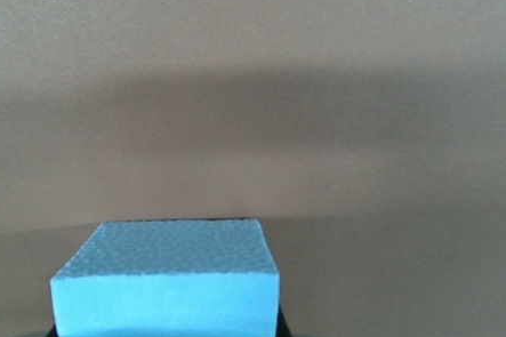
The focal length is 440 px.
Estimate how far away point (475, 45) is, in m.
0.160
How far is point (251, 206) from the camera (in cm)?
17.0
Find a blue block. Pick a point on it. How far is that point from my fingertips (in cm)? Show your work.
Where the fingertips would meet: pixel (180, 311), depth ≈ 16.4 cm
Blue block: pixel (165, 305), depth ≈ 11.5 cm
Ahead = object depth - fingertip depth = 11.5 - 16.4 = -4.9 cm
Right of the fingertips ≈ -0.1 cm
Down from the fingertips ≈ -1.9 cm
Distance = sqrt(ahead^2 + right^2 + down^2) = sqrt((-4.9)^2 + (-0.1)^2 + (-1.9)^2) = 5.3 cm
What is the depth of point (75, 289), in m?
0.114
